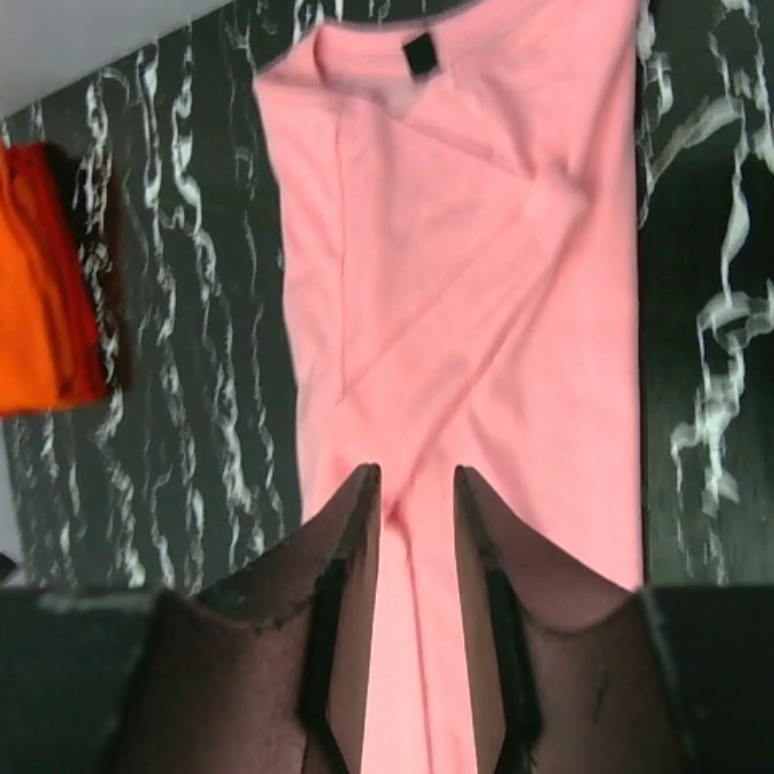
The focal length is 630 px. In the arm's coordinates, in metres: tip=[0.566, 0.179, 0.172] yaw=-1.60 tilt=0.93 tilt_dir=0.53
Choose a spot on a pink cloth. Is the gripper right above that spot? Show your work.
Pink cloth: at (460, 299)
Going straight down, the gripper lands at: (628, 399)
Gap right in the picture ~ -0.082 m
Gap up in the picture ~ 0.046 m
Picture right, in the arm's axes = (cos(yaw), sin(yaw)) = (cos(-1.60), sin(-1.60)) = (-0.029, -1.000)
Picture up, in the arm's axes = (-sin(yaw), cos(yaw)) = (1.000, -0.029)
Move = gap right * picture right + gap up * picture up = -0.082 * (-0.029, -1.000) + 0.046 * (1.000, -0.029) = (0.048, 0.081) m
New position = tip + move = (0.566, 0.179) + (0.048, 0.081) = (0.614, 0.260) m
Length of the move = sqrt(0.048**2 + 0.081**2) = 0.094 m
Lined up (within 0.02 m)? 0.094 >= 0.02, so no
